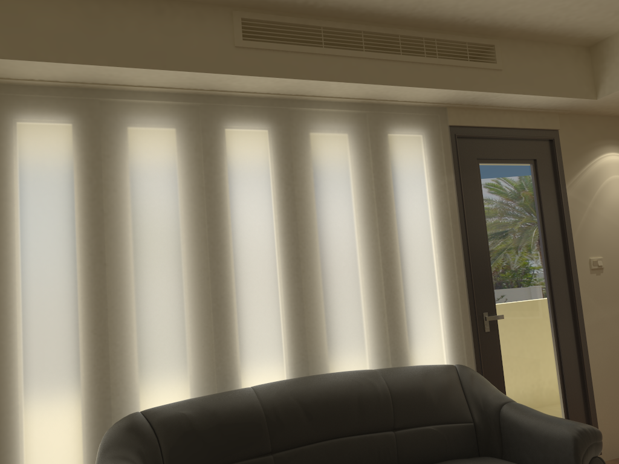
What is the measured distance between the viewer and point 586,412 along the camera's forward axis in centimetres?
390

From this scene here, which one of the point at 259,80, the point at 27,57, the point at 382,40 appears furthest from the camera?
the point at 382,40

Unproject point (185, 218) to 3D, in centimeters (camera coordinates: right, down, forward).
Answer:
(-70, -8, 303)

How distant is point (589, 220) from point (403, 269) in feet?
5.58

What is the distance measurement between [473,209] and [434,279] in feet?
2.05

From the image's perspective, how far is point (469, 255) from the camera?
369 centimetres

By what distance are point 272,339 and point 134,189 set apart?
3.77 feet

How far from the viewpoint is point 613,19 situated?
11.6ft

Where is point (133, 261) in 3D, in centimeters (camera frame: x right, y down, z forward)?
(-95, 16, 290)

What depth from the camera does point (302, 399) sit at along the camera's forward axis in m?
2.75

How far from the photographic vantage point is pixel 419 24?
3378 millimetres

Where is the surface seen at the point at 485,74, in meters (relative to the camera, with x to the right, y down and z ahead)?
(1.17, -1.05, 3.56)

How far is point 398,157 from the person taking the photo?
3572mm

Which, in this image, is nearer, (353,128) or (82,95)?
(82,95)

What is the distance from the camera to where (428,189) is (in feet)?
11.9

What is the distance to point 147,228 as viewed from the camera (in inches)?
116

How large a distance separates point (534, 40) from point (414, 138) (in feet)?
3.65

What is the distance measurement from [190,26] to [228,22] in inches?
8.5

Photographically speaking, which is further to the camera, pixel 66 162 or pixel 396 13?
pixel 396 13

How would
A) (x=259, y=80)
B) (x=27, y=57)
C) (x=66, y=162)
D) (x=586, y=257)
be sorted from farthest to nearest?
(x=586, y=257)
(x=259, y=80)
(x=66, y=162)
(x=27, y=57)

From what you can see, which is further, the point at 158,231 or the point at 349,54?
the point at 349,54

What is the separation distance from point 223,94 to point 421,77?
124 centimetres

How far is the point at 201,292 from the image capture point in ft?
9.87
